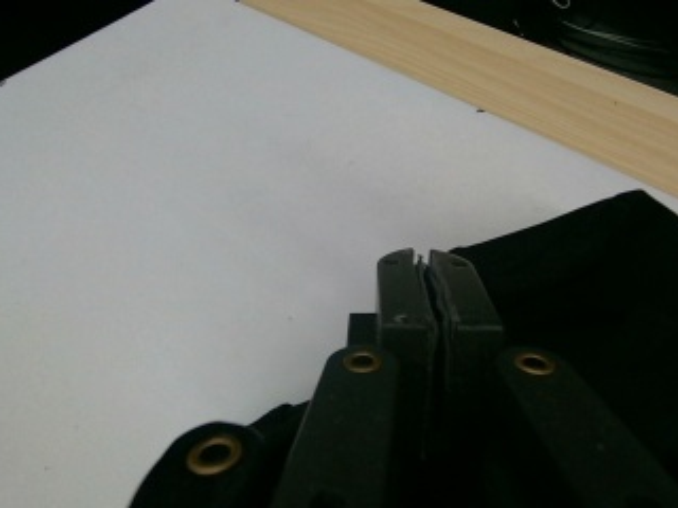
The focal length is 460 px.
The actual distance between the point at (244, 401) and the point at (272, 62) is close to 6.8 inches.
Weighing the point at (113, 130) against the point at (422, 299) for camera distance, the nearer is the point at (422, 299).
Seen from the camera, the point at (272, 62) lies at a depth of 9.4 inches.
The distance of the point at (51, 219) from the point at (422, 299) is about 6.6 inches.
From the lens, the point at (15, 75) is about 9.8 inches away.
